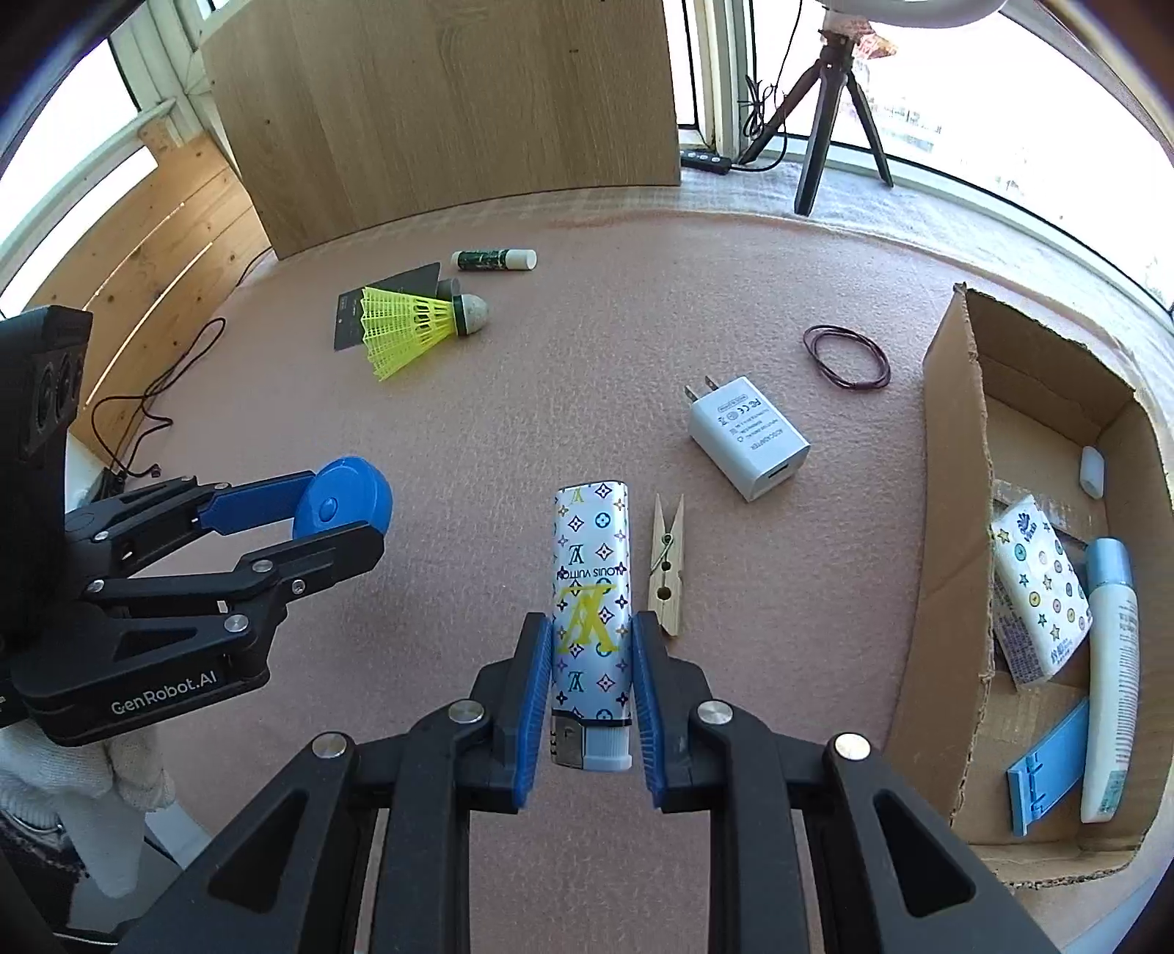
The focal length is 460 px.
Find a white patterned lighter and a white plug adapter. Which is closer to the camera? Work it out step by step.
White patterned lighter: at (593, 581), depth ~ 11.9 cm
White plug adapter: at (735, 425), depth ~ 18.4 cm
Comparison: 11.9 < 18.4
Closer to the camera: white patterned lighter
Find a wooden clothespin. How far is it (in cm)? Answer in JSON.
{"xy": [666, 541], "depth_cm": 18.0}
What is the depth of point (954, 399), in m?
0.149
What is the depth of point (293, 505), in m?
0.166
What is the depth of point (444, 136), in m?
0.323
